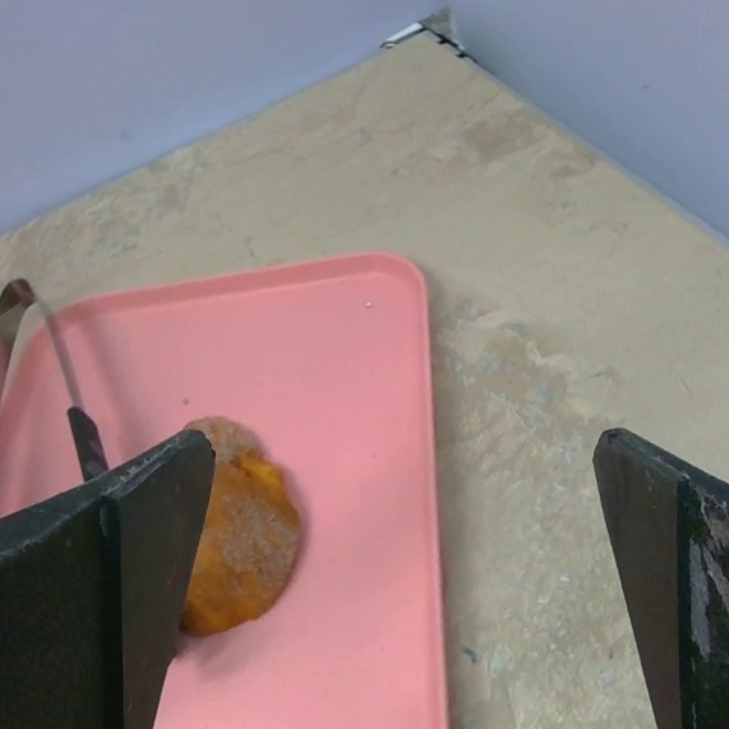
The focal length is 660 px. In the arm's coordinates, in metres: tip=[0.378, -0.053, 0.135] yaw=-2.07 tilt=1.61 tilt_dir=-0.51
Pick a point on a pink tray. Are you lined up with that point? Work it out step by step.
Pink tray: at (283, 348)
Going straight down, the gripper lands at: (481, 626)
Error right in the picture ≈ -0.088 m
Error up in the picture ≈ 0.143 m
Picture right, in the arm's axes = (cos(yaw), sin(yaw)) = (cos(-2.07), sin(-2.07)) = (-0.479, -0.878)
Picture up, in the arm's axes = (-sin(yaw), cos(yaw)) = (0.878, -0.479)
Move = error right * picture right + error up * picture up = -0.088 * (-0.479, -0.878) + 0.143 * (0.878, -0.479) = (0.168, 0.009) m
Goal = tip + move = (0.378, -0.053) + (0.168, 0.009) = (0.546, -0.044) m
Length of the move = sqrt(0.168^2 + 0.009^2) = 0.168 m
Lined up (within 0.02 m)? 0.168 >= 0.02, so no
